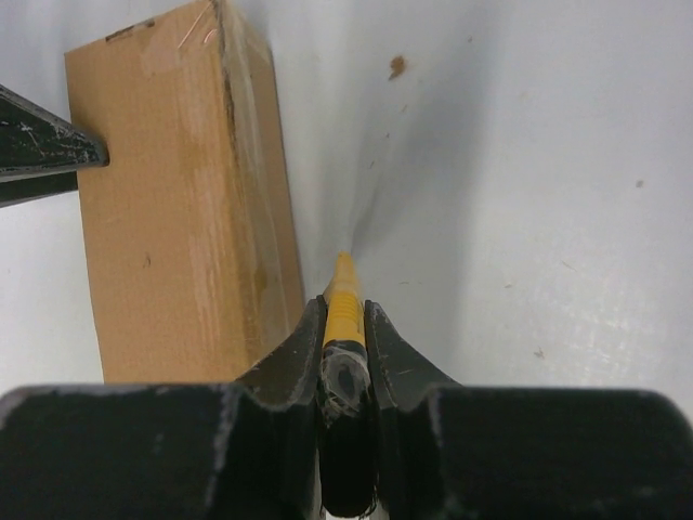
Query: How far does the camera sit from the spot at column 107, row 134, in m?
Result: 0.199 m or so.
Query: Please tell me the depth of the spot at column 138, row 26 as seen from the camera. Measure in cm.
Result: 19.2 cm, roughly.
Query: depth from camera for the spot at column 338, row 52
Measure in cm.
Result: About 21.8 cm.
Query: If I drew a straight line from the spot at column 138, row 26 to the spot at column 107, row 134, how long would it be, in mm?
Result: Roughly 51 mm.
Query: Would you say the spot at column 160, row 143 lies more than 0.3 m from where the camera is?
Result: no
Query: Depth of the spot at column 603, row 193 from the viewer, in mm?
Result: Close to 181 mm.
